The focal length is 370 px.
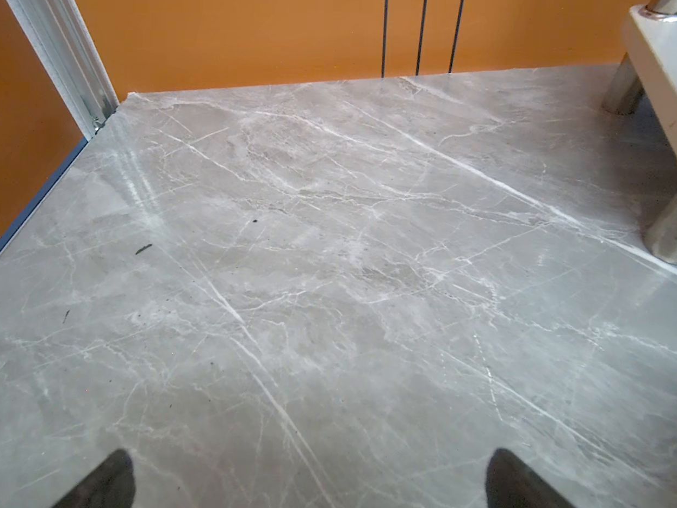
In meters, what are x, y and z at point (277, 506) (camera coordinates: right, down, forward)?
(-0.026, 0.096, 0.145)

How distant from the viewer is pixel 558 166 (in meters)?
0.28

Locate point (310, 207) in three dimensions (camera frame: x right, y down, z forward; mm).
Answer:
(-22, -31, 264)

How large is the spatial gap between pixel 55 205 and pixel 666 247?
415 millimetres

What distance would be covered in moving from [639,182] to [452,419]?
215 millimetres

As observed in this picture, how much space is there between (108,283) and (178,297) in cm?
5.2

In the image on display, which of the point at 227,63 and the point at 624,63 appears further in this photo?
the point at 227,63

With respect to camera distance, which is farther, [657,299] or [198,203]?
[198,203]

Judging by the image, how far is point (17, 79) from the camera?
1.070 feet

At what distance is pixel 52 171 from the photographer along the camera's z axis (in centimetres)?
35.6

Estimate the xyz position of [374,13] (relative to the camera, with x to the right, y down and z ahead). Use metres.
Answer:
(0.034, -0.227, 0.380)

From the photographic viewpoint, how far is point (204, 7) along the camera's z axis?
0.37 meters

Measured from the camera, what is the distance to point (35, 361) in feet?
0.62

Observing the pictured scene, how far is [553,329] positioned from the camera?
0.639ft

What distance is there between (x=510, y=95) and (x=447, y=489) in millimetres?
325

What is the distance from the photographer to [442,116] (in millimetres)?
337

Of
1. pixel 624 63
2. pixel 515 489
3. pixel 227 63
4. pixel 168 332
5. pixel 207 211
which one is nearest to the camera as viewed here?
pixel 515 489

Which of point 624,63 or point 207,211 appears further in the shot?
point 624,63

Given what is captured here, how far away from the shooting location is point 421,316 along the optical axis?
202 mm

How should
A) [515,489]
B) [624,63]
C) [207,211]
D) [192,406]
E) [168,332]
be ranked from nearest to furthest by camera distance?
1. [515,489]
2. [192,406]
3. [168,332]
4. [207,211]
5. [624,63]

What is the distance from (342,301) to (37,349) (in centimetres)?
17.6

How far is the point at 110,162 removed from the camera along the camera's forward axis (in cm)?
31.5

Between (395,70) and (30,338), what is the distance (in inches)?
15.83
